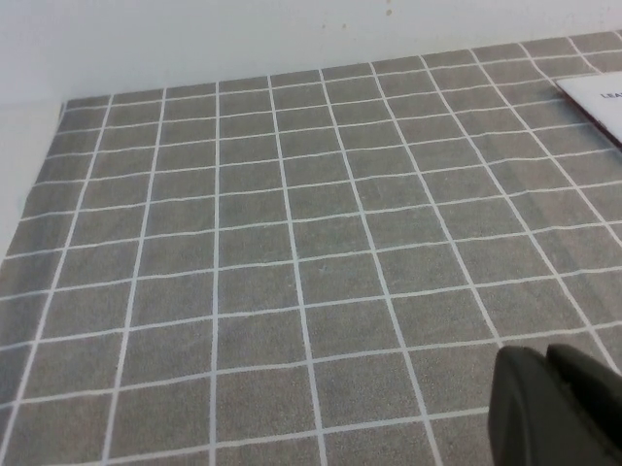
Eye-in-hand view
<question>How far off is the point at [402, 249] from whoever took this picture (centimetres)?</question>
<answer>37.7 centimetres</answer>
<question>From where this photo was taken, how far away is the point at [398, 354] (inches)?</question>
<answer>12.3 inches</answer>
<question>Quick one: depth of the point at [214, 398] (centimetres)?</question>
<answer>29.7 centimetres</answer>
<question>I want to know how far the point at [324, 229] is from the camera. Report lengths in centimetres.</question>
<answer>40.0 centimetres</answer>
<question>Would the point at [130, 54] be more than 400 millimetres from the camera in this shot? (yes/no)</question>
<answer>Yes</answer>
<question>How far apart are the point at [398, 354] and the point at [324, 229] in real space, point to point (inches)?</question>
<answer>4.6 inches</answer>
